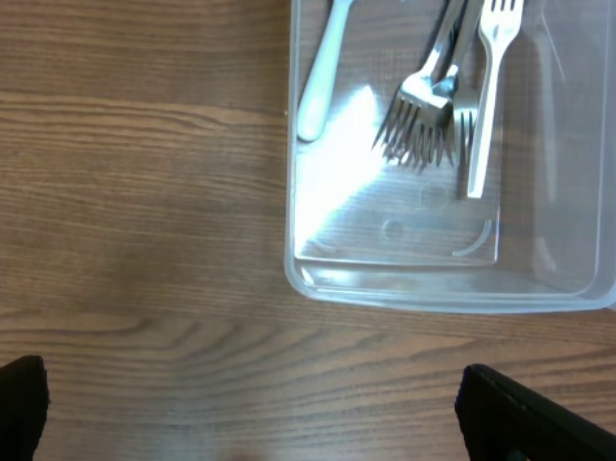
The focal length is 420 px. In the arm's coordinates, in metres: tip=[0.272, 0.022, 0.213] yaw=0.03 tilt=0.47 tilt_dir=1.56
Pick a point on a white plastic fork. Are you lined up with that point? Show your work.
White plastic fork: at (500, 24)
Where the gripper would land: (246, 278)
Gap right in the picture: about 0.185 m
Gap up in the picture: about 0.190 m
Picture right, in the arm's axes = (cos(yaw), sin(yaw)) = (cos(0.03), sin(0.03)) = (1.000, 0.030)
Picture up, in the arm's axes = (-sin(yaw), cos(yaw)) = (-0.030, 1.000)
Move = gap right * picture right + gap up * picture up = 0.185 * (1.000, 0.030) + 0.190 * (-0.030, 1.000) = (0.179, 0.196) m
Target = tip + move = (0.272, 0.022) + (0.179, 0.196) = (0.451, 0.218) m
Length of the move = sqrt(0.179^2 + 0.196^2) = 0.265 m
Lined up (within 0.02 m)? 0.265 >= 0.02, so no
